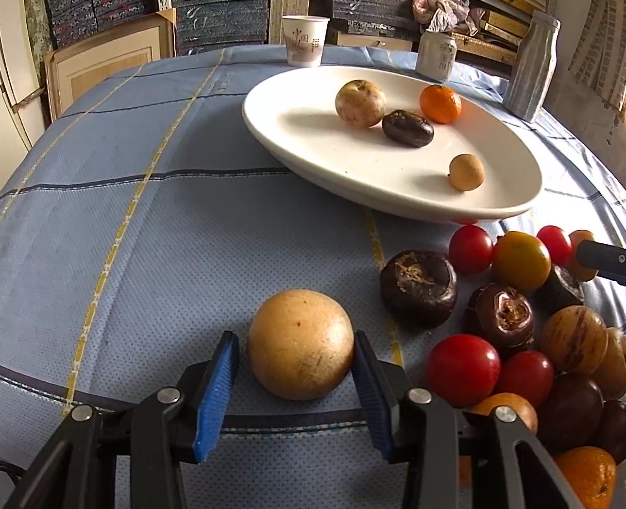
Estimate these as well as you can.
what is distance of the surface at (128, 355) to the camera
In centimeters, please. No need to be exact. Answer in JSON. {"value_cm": 12}
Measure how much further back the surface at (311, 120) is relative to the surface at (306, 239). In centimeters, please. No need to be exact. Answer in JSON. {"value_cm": 8}
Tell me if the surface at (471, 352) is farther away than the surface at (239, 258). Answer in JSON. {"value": false}
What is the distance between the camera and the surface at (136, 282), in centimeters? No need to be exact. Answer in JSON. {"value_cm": 14}
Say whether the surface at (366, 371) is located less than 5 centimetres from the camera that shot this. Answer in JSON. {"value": false}
